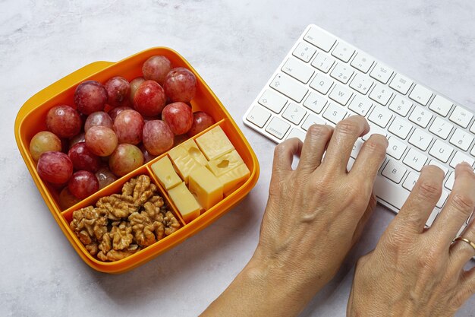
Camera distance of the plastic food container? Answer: 66.6 cm.
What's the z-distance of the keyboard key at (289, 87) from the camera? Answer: 66.9 cm.
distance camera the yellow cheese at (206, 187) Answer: 61.1 cm.
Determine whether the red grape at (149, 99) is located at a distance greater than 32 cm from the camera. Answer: Yes.
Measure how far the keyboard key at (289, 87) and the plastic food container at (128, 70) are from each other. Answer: 13.6 cm.
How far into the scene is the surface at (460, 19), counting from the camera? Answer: 71.2 cm.
